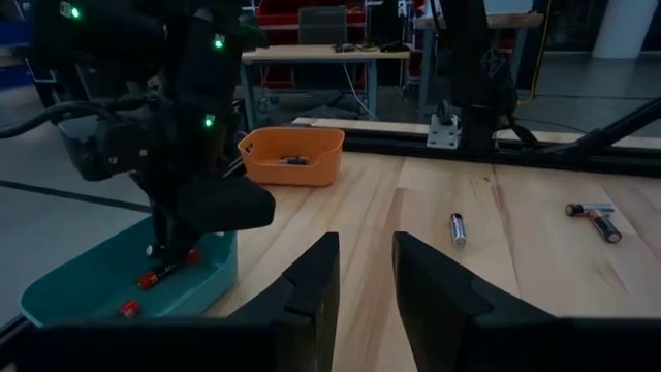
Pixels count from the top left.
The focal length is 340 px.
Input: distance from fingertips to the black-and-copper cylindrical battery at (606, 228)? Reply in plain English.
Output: Straight-line range from the fingertips to the black-and-copper cylindrical battery at (606, 228): 390 mm.
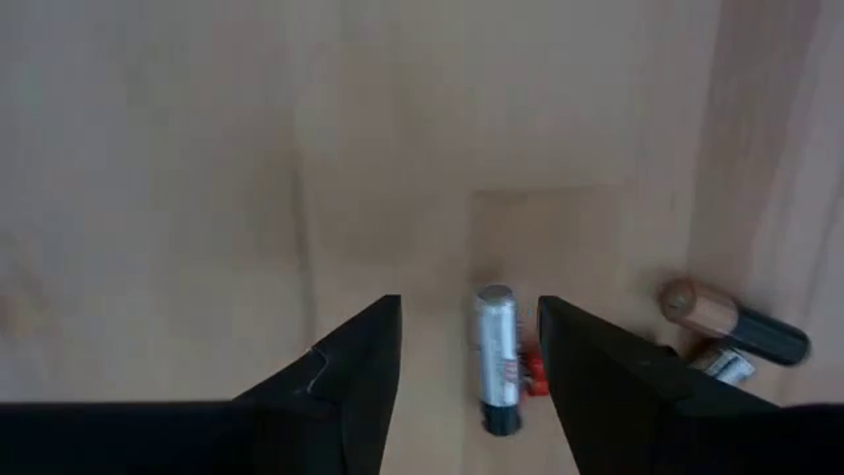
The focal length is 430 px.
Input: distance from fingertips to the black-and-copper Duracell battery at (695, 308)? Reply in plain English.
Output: Straight-line range from the fingertips to the black-and-copper Duracell battery at (695, 308): 72 mm.
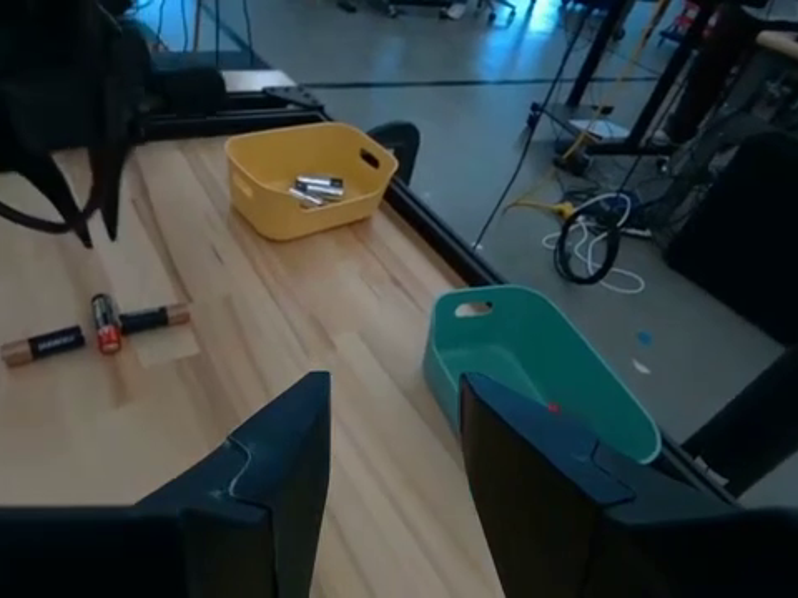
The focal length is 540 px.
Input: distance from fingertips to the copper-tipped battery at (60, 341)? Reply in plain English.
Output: Straight-line range from the fingertips to the copper-tipped battery at (60, 341): 313 mm.
